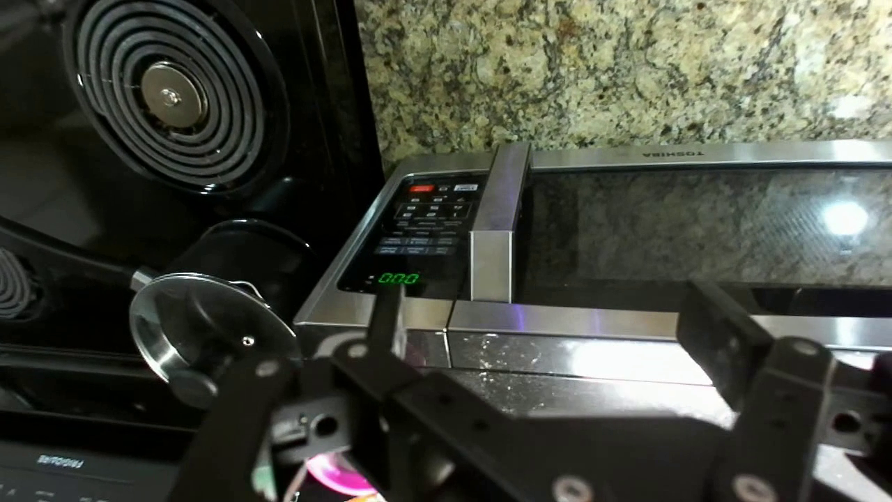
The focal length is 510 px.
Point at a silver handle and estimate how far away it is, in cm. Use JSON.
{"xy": [500, 201], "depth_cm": 33.3}
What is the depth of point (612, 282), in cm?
31.7
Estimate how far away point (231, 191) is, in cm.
54.5
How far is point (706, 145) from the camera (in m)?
0.451
